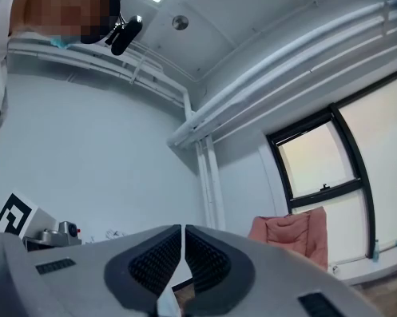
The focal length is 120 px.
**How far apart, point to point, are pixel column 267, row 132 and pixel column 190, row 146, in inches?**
44.1

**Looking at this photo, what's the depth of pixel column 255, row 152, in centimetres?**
133.0

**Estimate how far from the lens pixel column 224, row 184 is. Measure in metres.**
1.548

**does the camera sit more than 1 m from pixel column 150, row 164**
yes

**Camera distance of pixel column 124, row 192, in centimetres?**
103.7

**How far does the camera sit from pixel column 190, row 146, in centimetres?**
191.7

